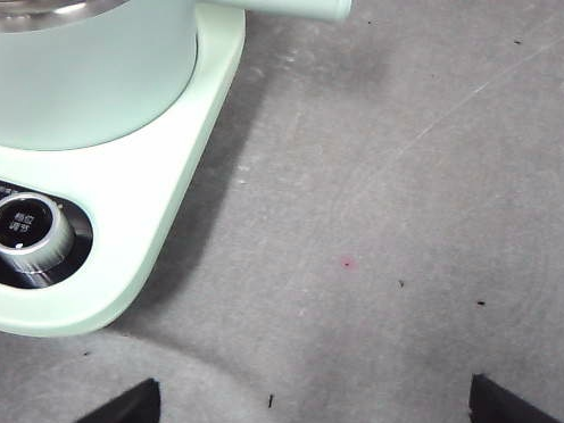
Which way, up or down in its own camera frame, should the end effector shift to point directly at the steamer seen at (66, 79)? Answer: Up
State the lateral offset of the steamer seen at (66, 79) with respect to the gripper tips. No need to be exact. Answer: 11 cm to the left
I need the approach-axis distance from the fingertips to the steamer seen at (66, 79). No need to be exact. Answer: 14 cm
